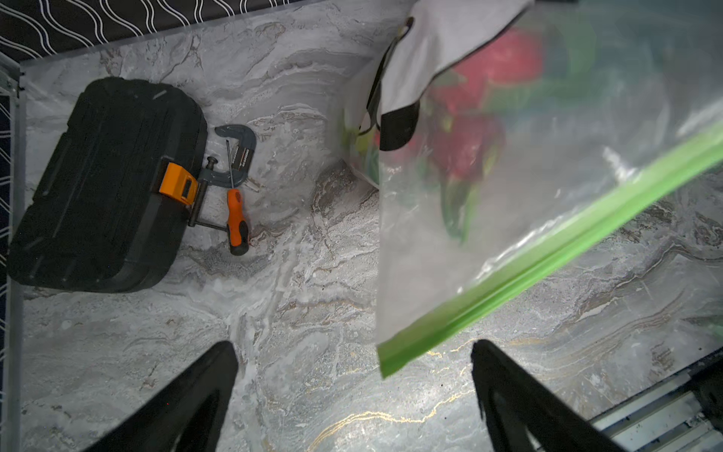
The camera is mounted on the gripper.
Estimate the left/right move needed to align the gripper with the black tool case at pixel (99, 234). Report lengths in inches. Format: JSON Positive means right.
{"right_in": -11.1}
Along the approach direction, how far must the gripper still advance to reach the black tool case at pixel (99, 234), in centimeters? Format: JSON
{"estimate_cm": 17.5}
